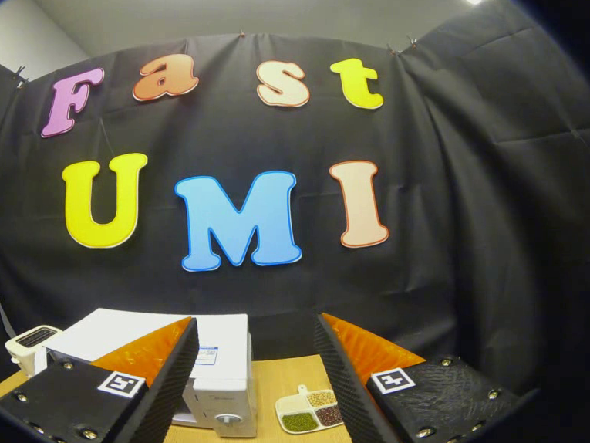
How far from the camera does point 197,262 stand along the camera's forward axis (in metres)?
0.656

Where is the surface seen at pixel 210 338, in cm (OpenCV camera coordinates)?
(-15.9, 27.0, 42.6)

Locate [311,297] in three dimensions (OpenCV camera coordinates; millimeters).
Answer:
(58, 263, 727)

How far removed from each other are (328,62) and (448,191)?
71.2cm

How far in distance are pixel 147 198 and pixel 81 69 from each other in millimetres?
727

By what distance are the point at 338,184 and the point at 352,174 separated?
0.217 ft

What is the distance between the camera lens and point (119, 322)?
16.98 inches

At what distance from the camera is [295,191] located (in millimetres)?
733

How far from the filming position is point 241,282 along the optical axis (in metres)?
0.685

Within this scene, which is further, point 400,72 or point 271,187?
point 400,72

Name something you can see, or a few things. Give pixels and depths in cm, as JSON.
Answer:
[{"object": "microwave", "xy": [220, 388], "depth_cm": 26.6}]

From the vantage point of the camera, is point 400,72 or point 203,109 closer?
point 203,109

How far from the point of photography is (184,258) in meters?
0.645

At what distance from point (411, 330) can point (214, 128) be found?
1037mm

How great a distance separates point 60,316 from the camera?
0.478 m

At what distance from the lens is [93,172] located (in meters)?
0.545

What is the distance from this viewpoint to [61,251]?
0.503 m
